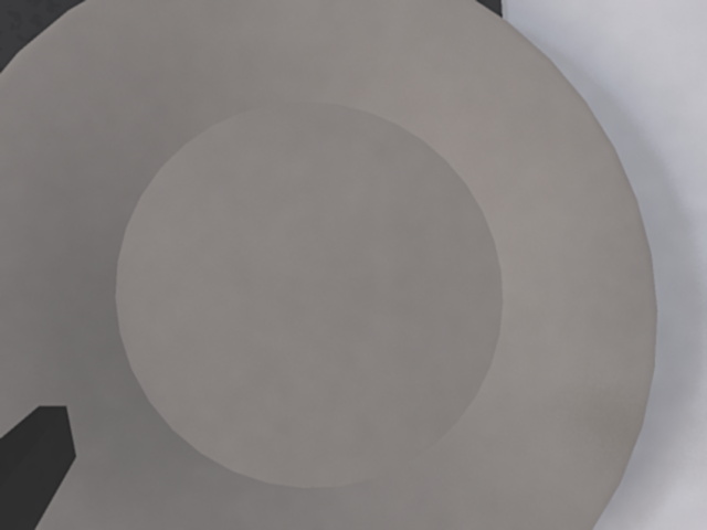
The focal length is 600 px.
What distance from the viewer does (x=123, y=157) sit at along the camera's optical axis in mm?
175

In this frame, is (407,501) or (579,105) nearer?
(407,501)

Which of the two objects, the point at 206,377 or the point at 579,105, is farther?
the point at 579,105

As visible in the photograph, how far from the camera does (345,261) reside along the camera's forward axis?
18.6 centimetres

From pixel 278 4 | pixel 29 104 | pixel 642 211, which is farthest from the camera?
pixel 642 211

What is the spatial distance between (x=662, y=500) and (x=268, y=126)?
177 mm

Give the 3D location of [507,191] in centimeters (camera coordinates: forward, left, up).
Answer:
(19.7, -5.0, 2.4)

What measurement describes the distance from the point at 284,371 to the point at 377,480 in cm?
4.2

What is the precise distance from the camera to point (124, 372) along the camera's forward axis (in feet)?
0.55

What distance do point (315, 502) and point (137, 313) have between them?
0.241 feet

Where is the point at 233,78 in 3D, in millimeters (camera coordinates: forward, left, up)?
(186, 37, 57)

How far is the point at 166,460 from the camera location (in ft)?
0.54

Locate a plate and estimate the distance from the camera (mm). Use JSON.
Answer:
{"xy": [318, 269], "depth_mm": 184}

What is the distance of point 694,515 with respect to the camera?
0.655ft

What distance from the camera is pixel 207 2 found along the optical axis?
0.591ft

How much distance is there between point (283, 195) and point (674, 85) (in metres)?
0.16

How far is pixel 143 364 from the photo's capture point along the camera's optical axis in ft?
0.55

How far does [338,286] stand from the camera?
18.4 cm
